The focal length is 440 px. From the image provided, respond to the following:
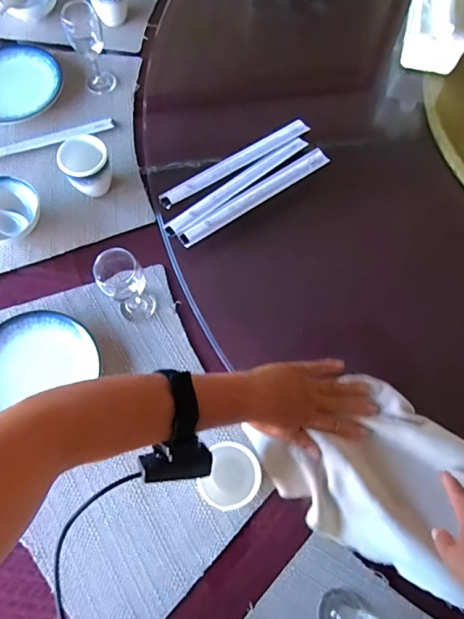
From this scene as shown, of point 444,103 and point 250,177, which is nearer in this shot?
point 250,177

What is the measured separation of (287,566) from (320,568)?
0.040m

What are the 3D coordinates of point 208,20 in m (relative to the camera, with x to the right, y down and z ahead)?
(-0.046, -0.556, 0.840)

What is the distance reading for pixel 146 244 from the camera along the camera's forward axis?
69.7 cm

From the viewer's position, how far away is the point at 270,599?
0.522 metres

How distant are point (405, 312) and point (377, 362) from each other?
0.114 meters

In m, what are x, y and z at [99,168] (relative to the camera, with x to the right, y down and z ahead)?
(-0.198, -0.211, 0.654)

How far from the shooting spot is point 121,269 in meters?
0.598

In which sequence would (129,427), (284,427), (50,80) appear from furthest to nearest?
(50,80) > (284,427) > (129,427)

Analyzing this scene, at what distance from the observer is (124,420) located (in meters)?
0.370

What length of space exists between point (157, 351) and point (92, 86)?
0.522 meters

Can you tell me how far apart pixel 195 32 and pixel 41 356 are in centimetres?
65.5

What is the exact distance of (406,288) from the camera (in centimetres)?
86.6

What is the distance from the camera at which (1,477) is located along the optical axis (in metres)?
0.286

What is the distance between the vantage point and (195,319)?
638 millimetres

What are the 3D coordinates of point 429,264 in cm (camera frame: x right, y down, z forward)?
(38.1, -8.8, 84.3)

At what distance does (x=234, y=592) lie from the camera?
53.8 cm

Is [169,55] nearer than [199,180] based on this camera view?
No

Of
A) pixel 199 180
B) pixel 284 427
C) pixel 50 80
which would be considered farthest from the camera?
pixel 50 80

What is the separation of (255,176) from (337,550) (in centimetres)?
53.0

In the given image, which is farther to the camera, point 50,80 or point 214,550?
point 50,80

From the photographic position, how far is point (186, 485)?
56.2 cm

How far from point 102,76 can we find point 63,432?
2.304 ft
